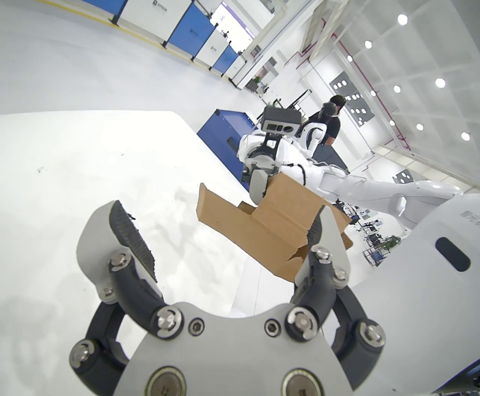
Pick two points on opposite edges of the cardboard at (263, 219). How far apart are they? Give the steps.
Physical span ≈ 12.8 cm
Edge pixels: (242, 249), (292, 179)
Span in pixels = sqrt((292 - 242)^2 + (249 - 179)^2) = 86 px
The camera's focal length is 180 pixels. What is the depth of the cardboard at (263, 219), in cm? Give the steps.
Depth = focal length * physical span / span in pixels = 180 * 12.8 / 86 = 26.8 cm
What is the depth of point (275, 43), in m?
4.821
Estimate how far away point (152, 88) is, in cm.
227.0
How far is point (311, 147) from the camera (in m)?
2.281
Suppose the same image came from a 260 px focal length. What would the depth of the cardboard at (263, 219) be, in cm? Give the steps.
Depth = focal length * physical span / span in pixels = 260 * 12.8 / 86 = 38.7 cm
